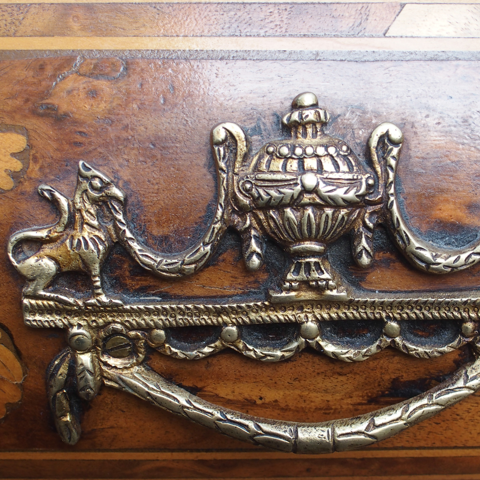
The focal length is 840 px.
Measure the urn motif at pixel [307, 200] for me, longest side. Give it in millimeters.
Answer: close to 42 mm
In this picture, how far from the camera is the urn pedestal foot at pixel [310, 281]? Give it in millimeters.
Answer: 179 mm.
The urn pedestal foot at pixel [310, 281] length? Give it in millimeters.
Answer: I'd put the urn pedestal foot at pixel [310, 281] at 15 mm.
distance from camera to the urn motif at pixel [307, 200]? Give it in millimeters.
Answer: Maybe 172 mm.
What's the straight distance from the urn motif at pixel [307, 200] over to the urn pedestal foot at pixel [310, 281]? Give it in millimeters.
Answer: Straight line: 18 mm.
